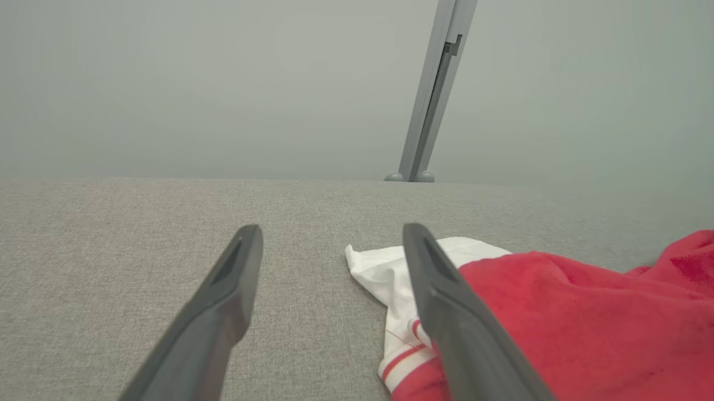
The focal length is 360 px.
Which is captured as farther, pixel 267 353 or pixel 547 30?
pixel 547 30

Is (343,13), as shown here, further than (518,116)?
No

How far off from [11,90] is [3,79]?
0.02 m

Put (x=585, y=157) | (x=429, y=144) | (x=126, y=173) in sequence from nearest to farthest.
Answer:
(x=126, y=173), (x=429, y=144), (x=585, y=157)

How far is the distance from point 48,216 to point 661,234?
23.42 inches

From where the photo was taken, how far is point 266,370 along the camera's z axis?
176 millimetres

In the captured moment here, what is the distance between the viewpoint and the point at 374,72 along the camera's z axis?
0.62 m

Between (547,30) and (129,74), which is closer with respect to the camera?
(129,74)

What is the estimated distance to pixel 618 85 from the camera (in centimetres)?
74.3

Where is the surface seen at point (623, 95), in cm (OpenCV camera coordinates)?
(56.0, -22.1, 75.9)

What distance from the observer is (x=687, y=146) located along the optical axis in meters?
0.87

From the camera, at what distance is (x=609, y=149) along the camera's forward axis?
2.708 ft

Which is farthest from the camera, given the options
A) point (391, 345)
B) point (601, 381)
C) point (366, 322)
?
point (366, 322)

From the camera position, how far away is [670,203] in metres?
0.50

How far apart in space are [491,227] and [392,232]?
103 millimetres

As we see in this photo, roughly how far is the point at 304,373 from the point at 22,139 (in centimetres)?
66.2

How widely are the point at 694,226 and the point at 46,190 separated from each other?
2.311ft

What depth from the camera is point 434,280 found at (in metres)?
0.08

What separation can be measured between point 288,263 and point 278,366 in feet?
0.27

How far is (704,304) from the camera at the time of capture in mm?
189

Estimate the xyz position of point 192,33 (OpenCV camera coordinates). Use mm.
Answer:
(-249, -253, 526)

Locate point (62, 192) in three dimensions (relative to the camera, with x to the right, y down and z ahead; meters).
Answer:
(-0.261, -0.007, 0.297)

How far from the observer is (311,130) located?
2.122ft
